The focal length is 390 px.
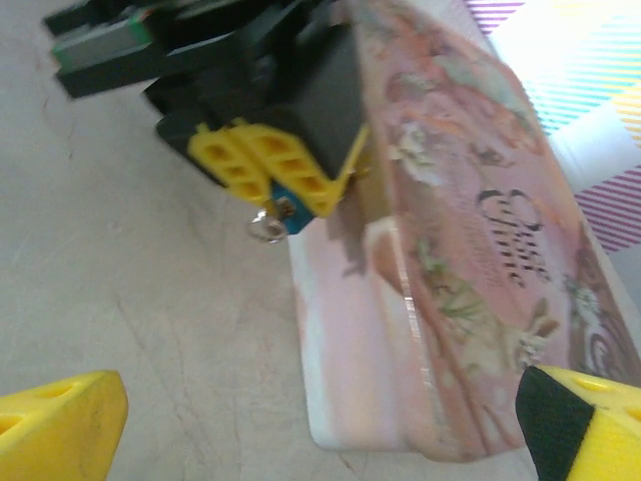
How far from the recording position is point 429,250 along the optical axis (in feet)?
0.520

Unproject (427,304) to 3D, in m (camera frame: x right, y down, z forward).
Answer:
(0.041, 0.023, 0.145)

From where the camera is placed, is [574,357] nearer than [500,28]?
Yes

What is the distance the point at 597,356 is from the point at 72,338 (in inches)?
9.56

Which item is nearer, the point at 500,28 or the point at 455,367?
the point at 455,367

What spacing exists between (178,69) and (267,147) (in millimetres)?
34

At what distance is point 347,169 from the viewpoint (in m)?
0.140

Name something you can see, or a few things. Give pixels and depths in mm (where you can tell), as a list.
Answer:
- small silvery ring (267,227)
- tin box (471,251): 175 mm
- padlock (291,213): 157 mm

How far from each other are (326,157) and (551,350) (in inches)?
5.43

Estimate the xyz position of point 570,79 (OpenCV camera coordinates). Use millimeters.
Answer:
(331, -211, 506)

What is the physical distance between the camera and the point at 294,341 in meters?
0.206

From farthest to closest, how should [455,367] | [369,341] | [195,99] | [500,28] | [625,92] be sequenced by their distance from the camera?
1. [500,28]
2. [625,92]
3. [369,341]
4. [455,367]
5. [195,99]

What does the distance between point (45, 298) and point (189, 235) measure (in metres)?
0.066

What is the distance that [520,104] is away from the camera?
0.281m

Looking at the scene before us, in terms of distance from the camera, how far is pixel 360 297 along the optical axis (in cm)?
17.0

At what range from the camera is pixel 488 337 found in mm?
156

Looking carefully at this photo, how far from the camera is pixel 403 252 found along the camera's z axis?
150 mm

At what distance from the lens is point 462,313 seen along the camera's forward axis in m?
0.154
